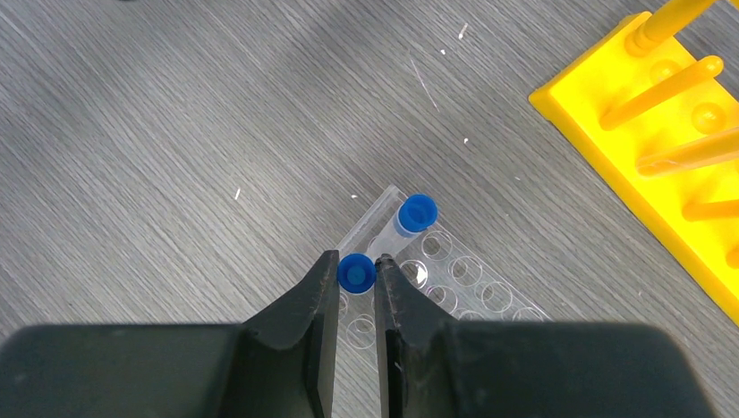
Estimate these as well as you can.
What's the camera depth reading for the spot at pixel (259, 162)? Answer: The spot at pixel (259, 162) sits about 230 millimetres away.
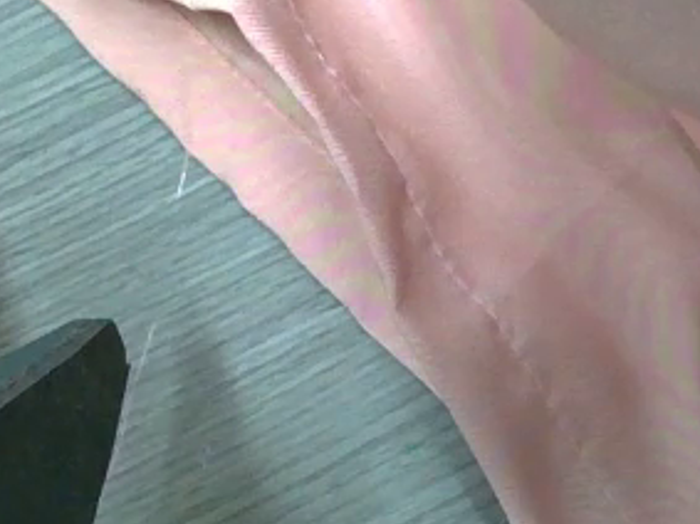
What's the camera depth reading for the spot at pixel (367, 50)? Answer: The spot at pixel (367, 50) sits about 195 millimetres away.
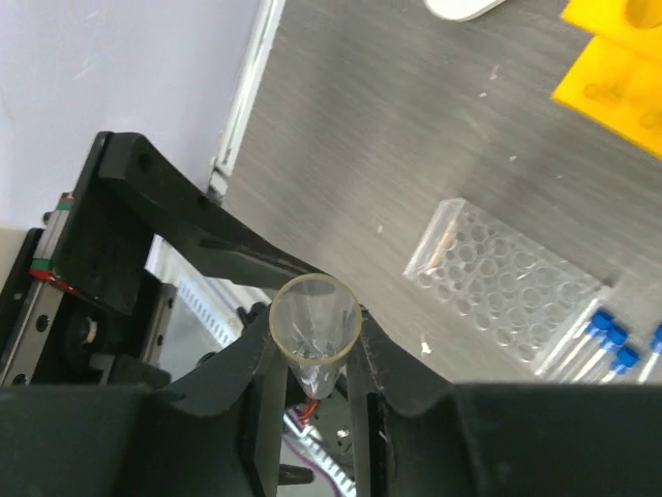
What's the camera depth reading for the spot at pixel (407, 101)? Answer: The spot at pixel (407, 101) sits about 397 millimetres away.
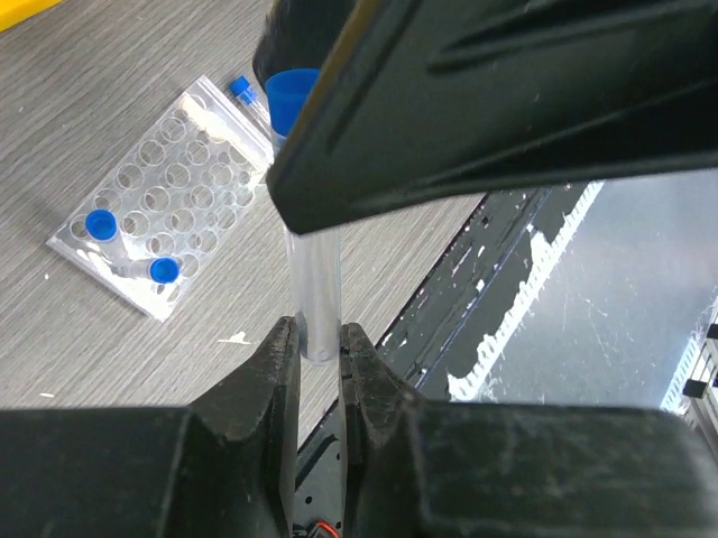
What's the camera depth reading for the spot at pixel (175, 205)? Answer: The spot at pixel (175, 205) sits about 306 millimetres away.
